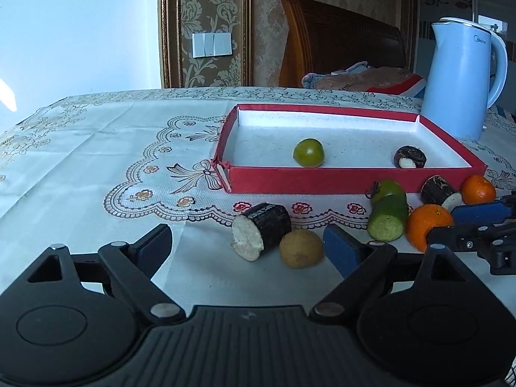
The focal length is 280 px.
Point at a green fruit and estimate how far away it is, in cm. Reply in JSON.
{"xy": [308, 154], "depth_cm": 29.8}
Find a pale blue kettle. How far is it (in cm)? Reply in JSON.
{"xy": [457, 96], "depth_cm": 41.2}
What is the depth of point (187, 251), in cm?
19.5
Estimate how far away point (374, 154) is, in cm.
34.5
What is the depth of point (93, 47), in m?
0.743
